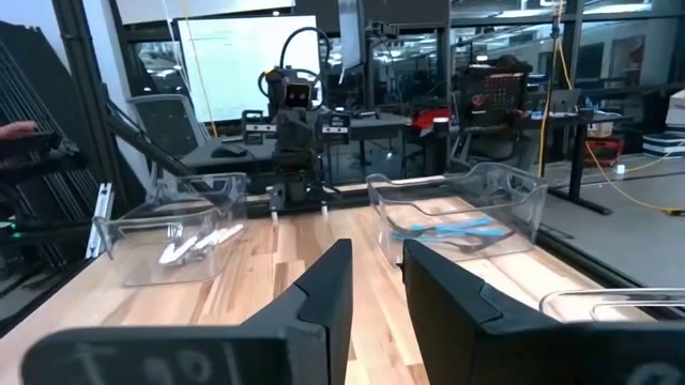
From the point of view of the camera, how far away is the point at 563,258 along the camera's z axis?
0.491 meters

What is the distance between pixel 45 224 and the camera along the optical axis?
72.5 cm

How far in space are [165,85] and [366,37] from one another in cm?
268.5

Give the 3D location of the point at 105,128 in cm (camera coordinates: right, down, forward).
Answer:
(-46.2, -12.1, 65.2)

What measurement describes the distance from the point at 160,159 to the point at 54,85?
8.523ft

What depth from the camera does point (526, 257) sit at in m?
0.513

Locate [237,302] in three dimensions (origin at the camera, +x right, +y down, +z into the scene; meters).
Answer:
(-0.145, 0.142, 0.449)

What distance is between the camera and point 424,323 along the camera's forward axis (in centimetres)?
8.4

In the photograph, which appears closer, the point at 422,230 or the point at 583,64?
the point at 422,230

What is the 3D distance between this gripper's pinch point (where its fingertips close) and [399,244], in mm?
452

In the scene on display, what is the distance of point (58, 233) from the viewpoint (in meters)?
0.699

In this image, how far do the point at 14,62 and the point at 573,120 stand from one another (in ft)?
12.749

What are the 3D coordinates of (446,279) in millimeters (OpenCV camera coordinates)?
(21, 19, 76)

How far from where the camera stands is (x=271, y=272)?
0.521 meters

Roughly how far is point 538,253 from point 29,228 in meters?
0.964

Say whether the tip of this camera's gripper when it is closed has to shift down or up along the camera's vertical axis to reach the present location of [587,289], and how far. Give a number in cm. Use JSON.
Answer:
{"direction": "down", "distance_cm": 10.1}

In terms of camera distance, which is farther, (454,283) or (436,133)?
(436,133)

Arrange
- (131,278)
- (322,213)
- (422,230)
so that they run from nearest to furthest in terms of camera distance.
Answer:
(131,278) < (422,230) < (322,213)

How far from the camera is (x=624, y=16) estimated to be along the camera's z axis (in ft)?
13.592

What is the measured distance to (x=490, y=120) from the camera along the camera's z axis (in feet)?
7.777

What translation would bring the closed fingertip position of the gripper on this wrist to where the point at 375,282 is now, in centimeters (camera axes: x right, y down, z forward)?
(2.5, 10.5, 36.4)

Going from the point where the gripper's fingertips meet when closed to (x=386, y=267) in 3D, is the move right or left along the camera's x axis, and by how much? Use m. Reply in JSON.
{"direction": "right", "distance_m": 0.045}

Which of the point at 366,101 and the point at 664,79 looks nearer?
the point at 366,101

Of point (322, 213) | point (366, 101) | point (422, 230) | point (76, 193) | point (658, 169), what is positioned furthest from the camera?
point (658, 169)

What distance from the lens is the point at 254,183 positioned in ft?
3.271

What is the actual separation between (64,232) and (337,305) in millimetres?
860

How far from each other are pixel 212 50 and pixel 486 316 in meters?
3.369
